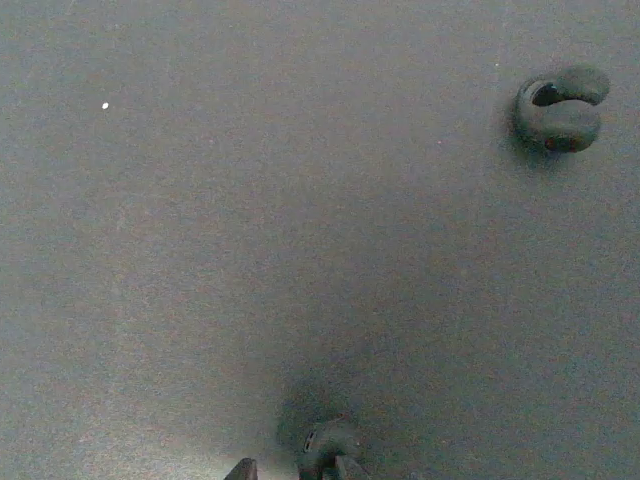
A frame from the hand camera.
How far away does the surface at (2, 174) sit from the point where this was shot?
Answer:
14.2 centimeters or so.
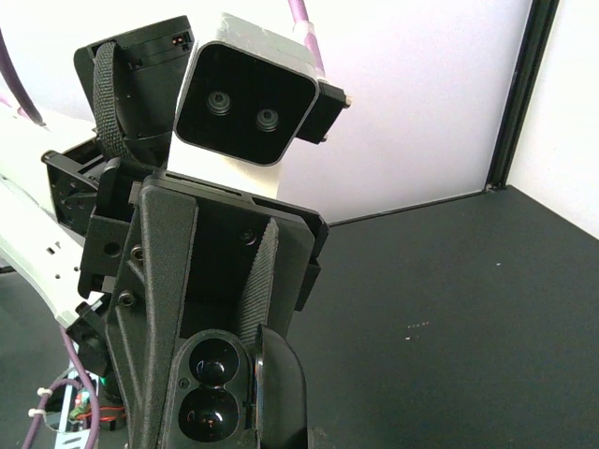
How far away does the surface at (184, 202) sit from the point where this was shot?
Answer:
13.9 centimeters or so.
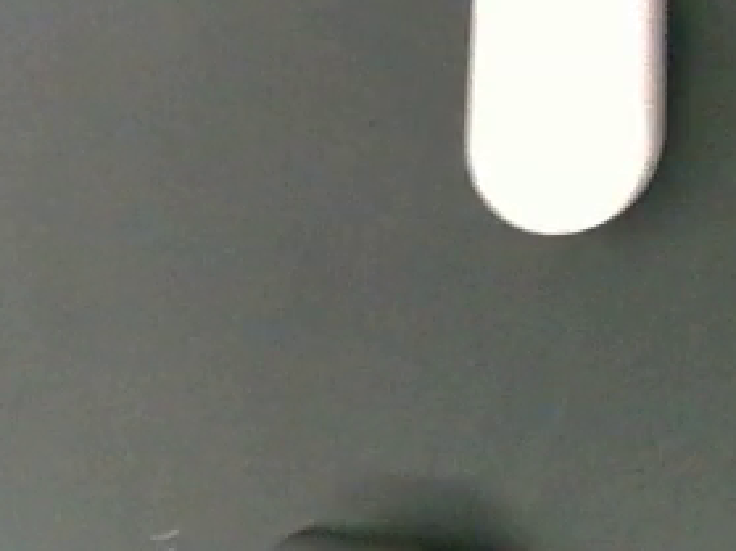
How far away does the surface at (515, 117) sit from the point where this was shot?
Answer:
23.8 centimeters or so.
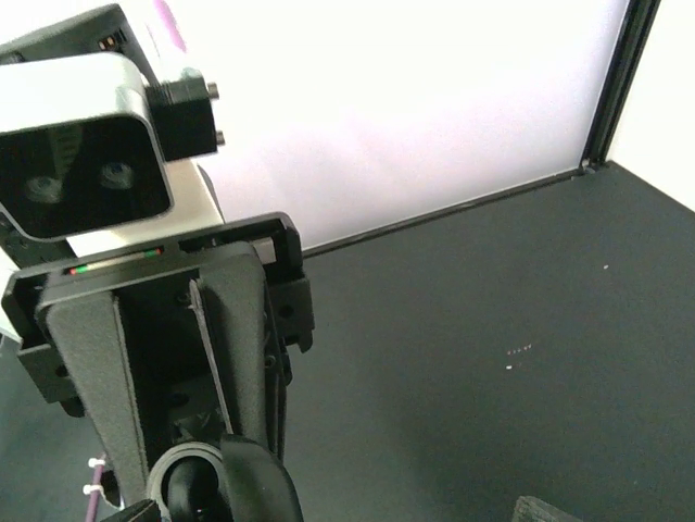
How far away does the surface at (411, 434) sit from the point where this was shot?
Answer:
49.3 centimeters or so.
